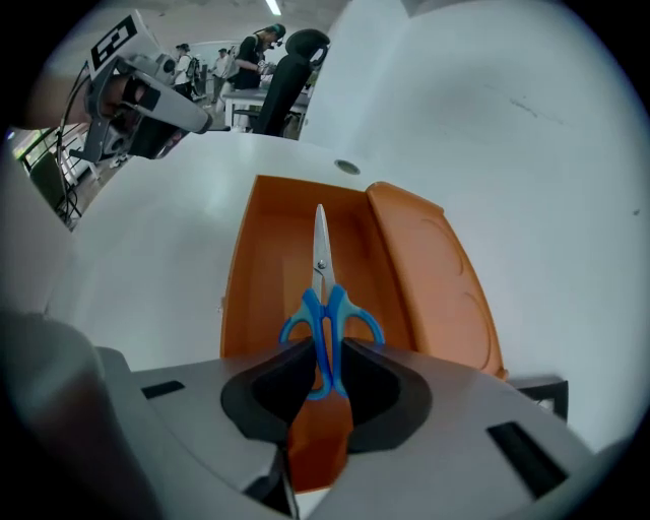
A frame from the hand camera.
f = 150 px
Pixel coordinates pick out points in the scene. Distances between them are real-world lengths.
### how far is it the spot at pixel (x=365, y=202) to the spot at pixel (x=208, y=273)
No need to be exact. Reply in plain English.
Measured in 3D, the distance from the spot at pixel (x=365, y=202) to the spot at pixel (x=208, y=273) is 20 cm.

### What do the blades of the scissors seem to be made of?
Shiny metal

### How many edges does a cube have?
Twelve edges

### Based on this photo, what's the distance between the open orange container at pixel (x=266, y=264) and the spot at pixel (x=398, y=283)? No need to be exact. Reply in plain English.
In the real scene, the open orange container at pixel (x=266, y=264) and the spot at pixel (x=398, y=283) are separated by 14 cm, point to point.

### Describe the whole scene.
A gripper with dark fingertips holds a pair of scissors over an open box on a pale table. Another gripper-like device with a black and white marker is at the upper left, with a hand or arm beside it. In the background, people stand in a room near a desk and a dark chair.

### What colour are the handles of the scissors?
The handles of the scissors are blue.

